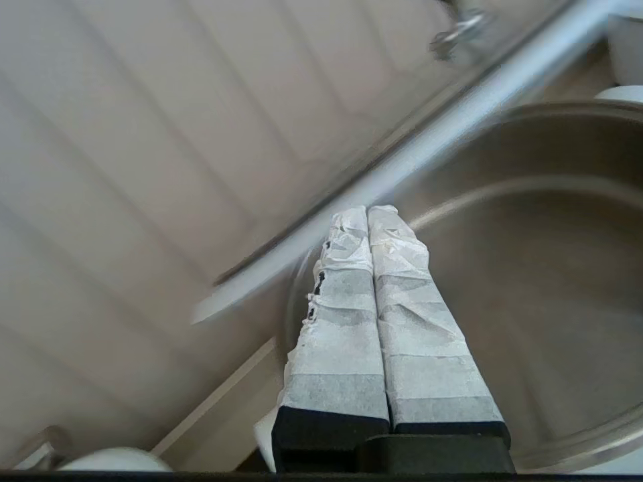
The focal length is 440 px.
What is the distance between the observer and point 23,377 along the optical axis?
401 mm

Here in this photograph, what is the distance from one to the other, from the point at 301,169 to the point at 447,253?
0.183 metres

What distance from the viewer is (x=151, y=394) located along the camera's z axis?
46.8cm

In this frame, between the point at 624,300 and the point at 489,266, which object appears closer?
the point at 624,300

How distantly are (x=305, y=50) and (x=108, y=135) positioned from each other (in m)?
0.202

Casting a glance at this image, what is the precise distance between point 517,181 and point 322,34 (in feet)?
0.787

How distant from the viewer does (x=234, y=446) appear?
0.428 metres

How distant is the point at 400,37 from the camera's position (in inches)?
19.03

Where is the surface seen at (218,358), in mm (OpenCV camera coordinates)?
(-117, 133, 494)

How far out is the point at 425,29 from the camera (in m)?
0.497

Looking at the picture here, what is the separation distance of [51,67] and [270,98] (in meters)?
0.185

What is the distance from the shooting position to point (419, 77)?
51.5 centimetres

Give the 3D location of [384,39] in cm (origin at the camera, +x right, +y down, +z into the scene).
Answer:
(6.8, -22.0, 47.5)

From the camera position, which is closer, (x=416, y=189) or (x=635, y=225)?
(x=635, y=225)

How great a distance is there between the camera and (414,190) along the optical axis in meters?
0.438

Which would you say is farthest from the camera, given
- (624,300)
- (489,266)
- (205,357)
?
(205,357)

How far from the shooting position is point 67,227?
379 mm

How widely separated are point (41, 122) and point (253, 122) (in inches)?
7.04

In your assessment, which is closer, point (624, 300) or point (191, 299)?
point (624, 300)

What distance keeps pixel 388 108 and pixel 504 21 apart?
0.188 metres

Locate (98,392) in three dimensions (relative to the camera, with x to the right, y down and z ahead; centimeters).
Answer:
(-22.5, 15.3, 43.9)

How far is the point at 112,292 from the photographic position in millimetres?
417

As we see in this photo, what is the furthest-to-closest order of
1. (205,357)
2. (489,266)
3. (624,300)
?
(205,357)
(489,266)
(624,300)
